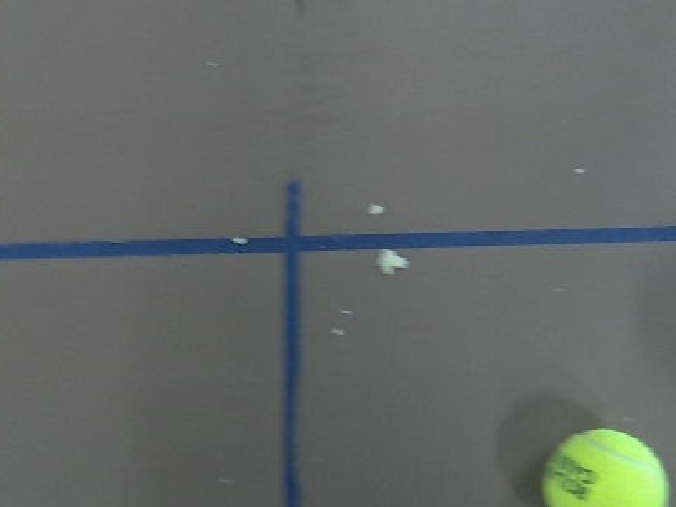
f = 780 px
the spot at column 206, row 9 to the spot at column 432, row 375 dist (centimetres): 26
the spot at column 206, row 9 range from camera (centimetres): 46
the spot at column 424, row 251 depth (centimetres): 48
